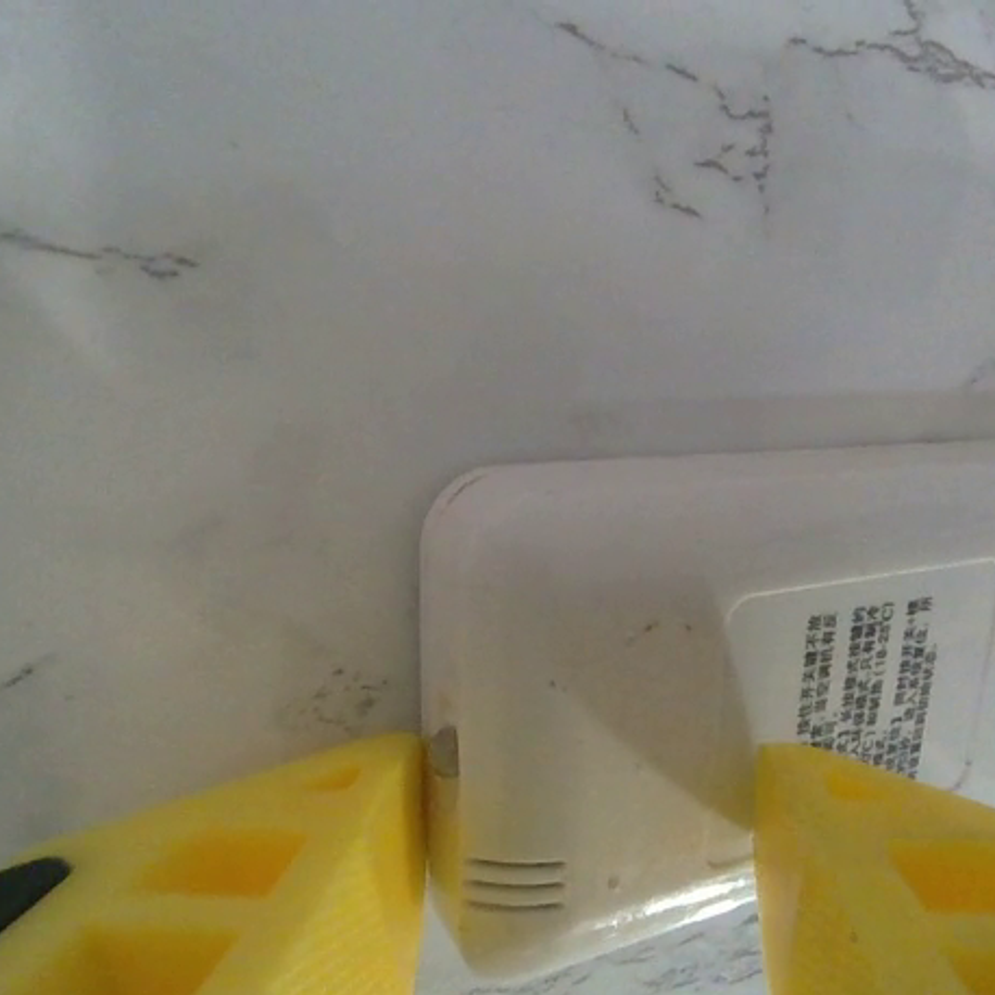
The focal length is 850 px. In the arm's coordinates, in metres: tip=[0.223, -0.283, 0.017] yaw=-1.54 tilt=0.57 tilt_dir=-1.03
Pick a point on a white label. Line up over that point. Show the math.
White label: pixel (872, 691)
Spot straight below the gripper: (594, 782)
Offset right in the picture ≈ 0.029 m
Offset up in the picture ≈ 0.010 m
Picture right, in the arm's axes = (cos(yaw), sin(yaw)) = (cos(-1.54), sin(-1.54)) = (0.031, -1.000)
Picture up, in the arm's axes = (-sin(yaw), cos(yaw)) = (1.000, 0.031)
Move = offset right · picture right + offset up · picture up = 0.029 · (0.031, -1.000) + 0.010 · (1.000, 0.031) = (0.011, -0.029) m
New position = tip + move = (0.223, -0.283) + (0.011, -0.029) = (0.234, -0.312) m
Distance to move = √(0.011² + (-0.029)²) = 0.031 m
Lined up before the move (within 0.02 m)? 0.031 ≥ 0.02, so no
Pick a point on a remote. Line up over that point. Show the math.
Remote: pixel (589, 628)
Spot straight below the gripper: (594, 782)
Offset right in the picture ≈ -0.005 m
Offset up in the picture ≈ 0.023 m
Picture right, in the arm's axes = (cos(yaw), sin(yaw)) = (cos(-1.54), sin(-1.54)) = (0.031, -1.000)
Picture up, in the arm's axes = (-sin(yaw), cos(yaw)) = (1.000, 0.031)
Move = offset right · picture right + offset up · picture up = -0.005 · (0.031, -1.000) + 0.023 · (1.000, 0.031) = (0.023, 0.006) m
New position = tip + move = (0.223, -0.283) + (0.023, 0.006) = (0.246, -0.277) m
Distance to move = √(0.023² + 0.006²) = 0.024 m
Lined up before the move (within 0.02 m)? 0.024 ≥ 0.02, so no
